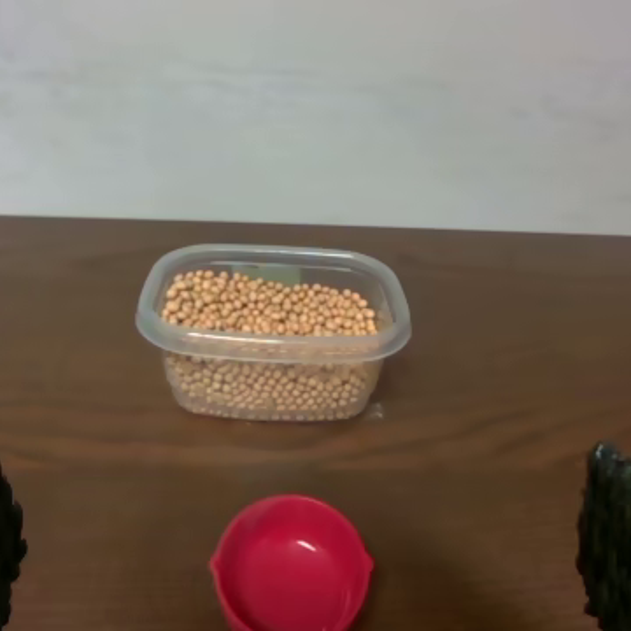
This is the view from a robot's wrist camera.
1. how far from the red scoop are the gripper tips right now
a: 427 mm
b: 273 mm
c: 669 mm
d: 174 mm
d: 174 mm
